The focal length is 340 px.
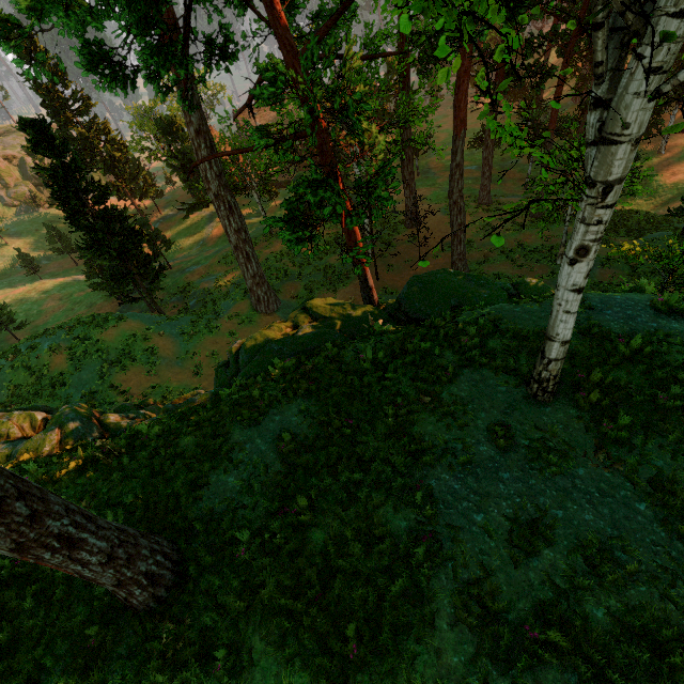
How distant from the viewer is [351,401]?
7.92 meters

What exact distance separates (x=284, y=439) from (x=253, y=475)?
95 cm

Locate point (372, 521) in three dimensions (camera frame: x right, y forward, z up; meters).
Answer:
(0.54, 6.02, -3.15)

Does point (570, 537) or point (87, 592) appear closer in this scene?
point (570, 537)

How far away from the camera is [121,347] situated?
21.2 m

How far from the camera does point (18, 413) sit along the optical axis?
38.9 feet

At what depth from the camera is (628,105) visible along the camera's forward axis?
3707 mm

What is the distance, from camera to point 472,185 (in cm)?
3725

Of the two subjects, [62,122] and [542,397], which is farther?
[62,122]

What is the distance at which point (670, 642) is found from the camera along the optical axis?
4.57m

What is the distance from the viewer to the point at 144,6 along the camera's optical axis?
8789 mm

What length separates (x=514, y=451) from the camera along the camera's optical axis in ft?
21.3

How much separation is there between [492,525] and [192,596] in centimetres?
516

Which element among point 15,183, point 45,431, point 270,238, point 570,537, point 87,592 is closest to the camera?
point 570,537

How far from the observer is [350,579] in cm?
541

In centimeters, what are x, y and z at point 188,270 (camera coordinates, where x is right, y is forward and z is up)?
(-1682, 3750, 779)

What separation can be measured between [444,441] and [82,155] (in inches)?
2084

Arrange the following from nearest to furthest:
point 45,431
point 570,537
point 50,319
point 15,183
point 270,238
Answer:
1. point 570,537
2. point 45,431
3. point 270,238
4. point 50,319
5. point 15,183

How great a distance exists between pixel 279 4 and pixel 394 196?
32.5 m

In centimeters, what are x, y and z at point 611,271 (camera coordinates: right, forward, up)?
(1669, 2116, 433)

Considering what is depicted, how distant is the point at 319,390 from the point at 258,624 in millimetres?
4504

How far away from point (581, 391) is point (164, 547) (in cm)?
845

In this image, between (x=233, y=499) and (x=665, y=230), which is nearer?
(x=233, y=499)
